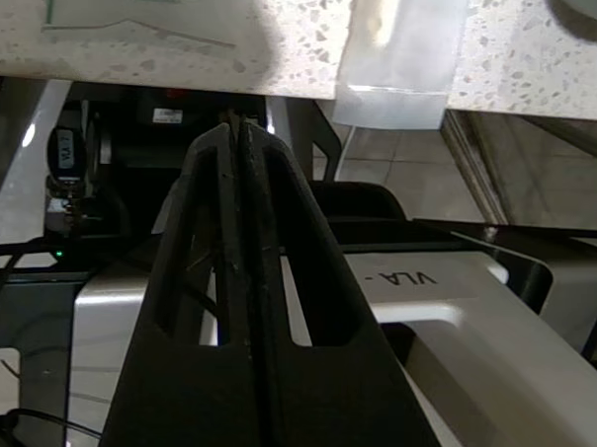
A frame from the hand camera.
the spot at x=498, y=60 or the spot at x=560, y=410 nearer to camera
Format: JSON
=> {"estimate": "spot at x=498, y=60"}
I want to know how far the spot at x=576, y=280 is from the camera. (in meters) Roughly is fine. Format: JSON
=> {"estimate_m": 0.47}
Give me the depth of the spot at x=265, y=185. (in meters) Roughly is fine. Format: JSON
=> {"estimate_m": 0.12}
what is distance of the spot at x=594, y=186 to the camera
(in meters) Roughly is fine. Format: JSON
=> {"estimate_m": 1.70}
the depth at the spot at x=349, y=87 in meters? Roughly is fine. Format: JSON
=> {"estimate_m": 0.24}
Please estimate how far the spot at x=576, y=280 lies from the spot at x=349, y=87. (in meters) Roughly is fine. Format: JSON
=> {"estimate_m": 0.29}
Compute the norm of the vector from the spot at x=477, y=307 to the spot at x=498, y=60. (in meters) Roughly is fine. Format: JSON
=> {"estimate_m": 0.17}
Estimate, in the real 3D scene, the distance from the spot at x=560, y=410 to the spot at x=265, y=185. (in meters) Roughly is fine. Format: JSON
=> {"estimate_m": 0.27}
